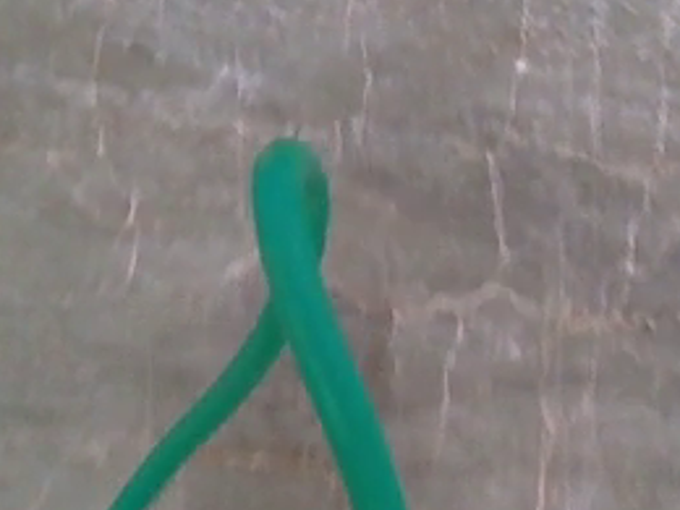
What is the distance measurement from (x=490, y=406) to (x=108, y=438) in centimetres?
4.5

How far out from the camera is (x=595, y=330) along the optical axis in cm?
12.3

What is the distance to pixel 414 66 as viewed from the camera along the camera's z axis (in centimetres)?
12.6

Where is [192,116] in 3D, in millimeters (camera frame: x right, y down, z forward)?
(-17, -16, 123)

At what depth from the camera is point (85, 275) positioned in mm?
120

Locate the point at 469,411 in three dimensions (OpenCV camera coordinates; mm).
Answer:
(16, 19, 121)

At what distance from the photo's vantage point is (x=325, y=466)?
119 mm

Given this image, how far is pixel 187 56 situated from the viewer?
0.407 ft

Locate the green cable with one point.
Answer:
(354, 440)

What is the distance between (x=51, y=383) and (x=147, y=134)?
0.031 meters

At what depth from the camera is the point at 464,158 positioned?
125mm

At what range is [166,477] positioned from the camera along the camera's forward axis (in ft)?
0.387

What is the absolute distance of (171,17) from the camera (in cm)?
12.4

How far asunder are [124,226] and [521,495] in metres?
0.056

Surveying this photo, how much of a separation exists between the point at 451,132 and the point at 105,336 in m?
0.047
